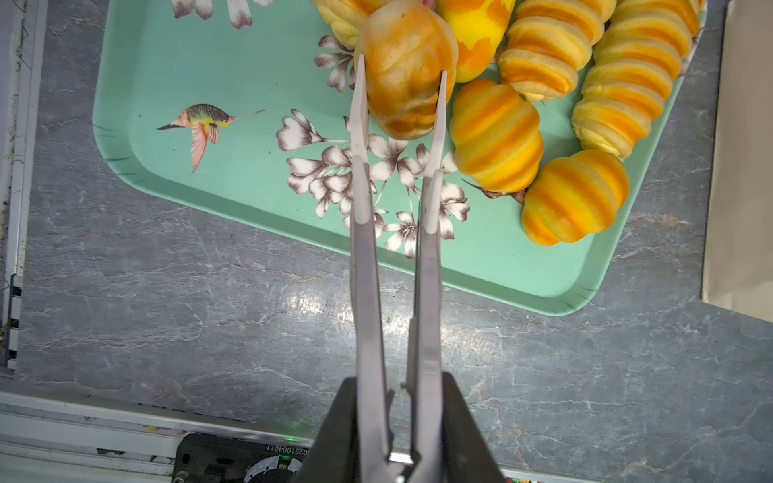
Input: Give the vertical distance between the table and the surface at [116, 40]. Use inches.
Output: 0.6 inches
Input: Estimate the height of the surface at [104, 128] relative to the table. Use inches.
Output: 0.6 inches
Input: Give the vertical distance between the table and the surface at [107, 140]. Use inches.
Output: 0.7 inches
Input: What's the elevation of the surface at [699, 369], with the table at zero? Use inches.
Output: 0.0 inches
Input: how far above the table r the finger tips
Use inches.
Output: 6.6 inches
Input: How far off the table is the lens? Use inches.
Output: 9.9 inches
